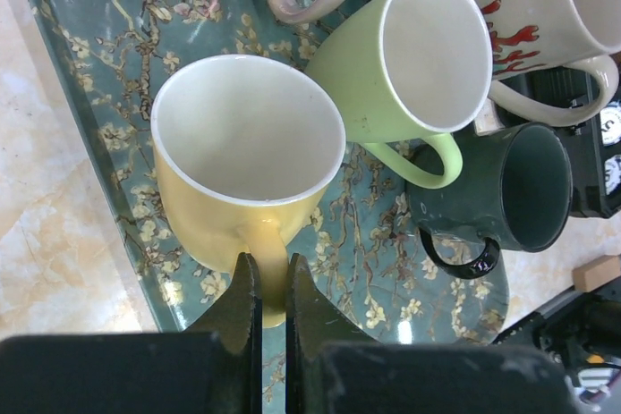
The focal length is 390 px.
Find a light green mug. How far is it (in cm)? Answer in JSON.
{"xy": [401, 64], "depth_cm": 26.2}
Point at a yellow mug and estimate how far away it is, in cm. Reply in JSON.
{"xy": [248, 127], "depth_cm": 19.7}
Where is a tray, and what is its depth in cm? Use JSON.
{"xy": [119, 42], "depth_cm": 22.8}
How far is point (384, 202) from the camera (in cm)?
31.7
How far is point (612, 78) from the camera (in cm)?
23.3
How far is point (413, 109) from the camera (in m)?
0.246
